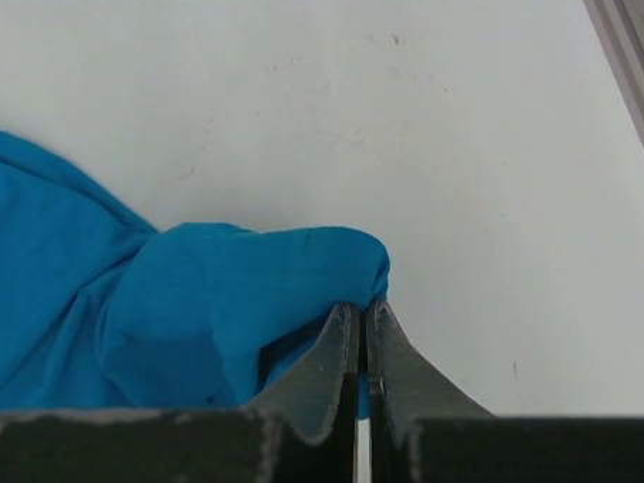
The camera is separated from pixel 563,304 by 16.6 in.
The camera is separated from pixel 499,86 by 18.3 in.
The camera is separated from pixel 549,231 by 17.1 in.
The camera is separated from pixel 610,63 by 18.7 in.
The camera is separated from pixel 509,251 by 17.1 in.
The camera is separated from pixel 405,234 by 17.4 in.
